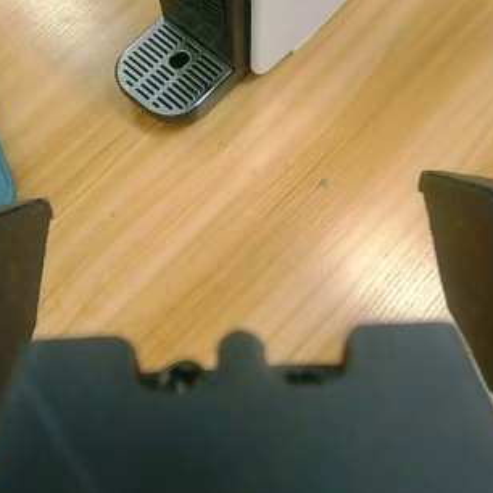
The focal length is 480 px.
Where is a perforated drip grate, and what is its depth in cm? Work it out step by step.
Position in the image: (169, 74)
Endpoints: (145, 109), (196, 44)
Size in pixels = √((196 − 145)² + (109 − 44)²) = 83 px
Actual size ≈ 7.2 cm
Depth = focal length × actual size ÷ size in pixels = 480 × 7.2 ÷ 83 = 41.6 cm
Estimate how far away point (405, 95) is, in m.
0.414
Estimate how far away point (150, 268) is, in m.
0.374
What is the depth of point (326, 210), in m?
0.385
